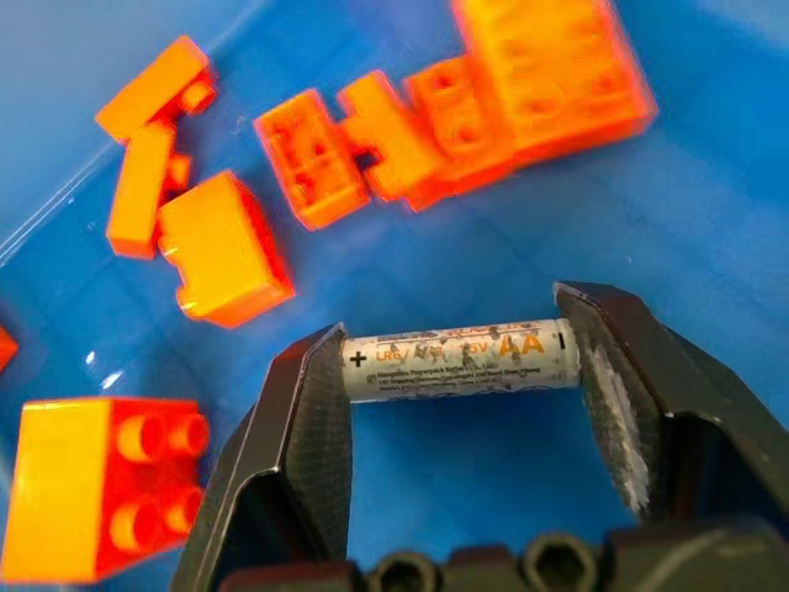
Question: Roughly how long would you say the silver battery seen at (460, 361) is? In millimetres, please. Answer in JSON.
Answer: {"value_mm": 45}

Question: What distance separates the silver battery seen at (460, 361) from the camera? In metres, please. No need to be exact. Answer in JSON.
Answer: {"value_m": 0.09}

